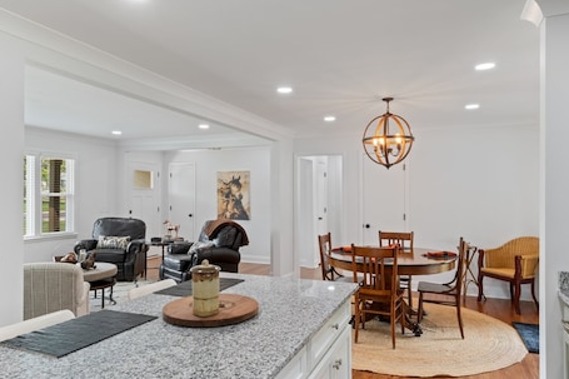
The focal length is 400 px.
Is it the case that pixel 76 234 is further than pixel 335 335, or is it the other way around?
pixel 76 234

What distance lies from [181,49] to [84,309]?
7.49 feet

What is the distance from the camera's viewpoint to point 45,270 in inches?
126

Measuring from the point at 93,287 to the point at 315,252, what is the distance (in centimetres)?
431

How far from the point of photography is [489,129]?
5.74m

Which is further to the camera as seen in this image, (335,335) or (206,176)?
(206,176)

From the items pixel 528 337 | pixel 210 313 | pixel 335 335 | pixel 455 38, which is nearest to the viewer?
pixel 210 313

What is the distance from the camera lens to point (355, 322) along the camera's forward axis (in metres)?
3.96

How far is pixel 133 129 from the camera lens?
6.69 m

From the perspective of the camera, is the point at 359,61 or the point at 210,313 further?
the point at 359,61

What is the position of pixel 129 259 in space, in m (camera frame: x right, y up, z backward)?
(-2.44, -1.11, -6.31)

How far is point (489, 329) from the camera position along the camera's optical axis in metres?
4.20

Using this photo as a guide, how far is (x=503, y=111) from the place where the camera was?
16.4 feet

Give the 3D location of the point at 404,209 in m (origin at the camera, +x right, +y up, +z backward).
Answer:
(1.84, -0.31, -6.19)

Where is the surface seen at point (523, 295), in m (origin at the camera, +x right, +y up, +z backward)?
(3.26, -1.46, -5.50)

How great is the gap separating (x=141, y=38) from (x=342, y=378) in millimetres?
2405

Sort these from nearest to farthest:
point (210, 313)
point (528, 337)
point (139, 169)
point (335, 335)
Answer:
point (210, 313) → point (335, 335) → point (528, 337) → point (139, 169)

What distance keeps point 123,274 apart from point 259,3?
531 centimetres

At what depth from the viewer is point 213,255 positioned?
18.2ft

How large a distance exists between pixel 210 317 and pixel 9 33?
2046mm

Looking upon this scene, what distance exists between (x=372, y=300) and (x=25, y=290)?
9.68 ft

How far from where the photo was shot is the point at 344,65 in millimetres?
3207

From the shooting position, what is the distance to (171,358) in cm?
130
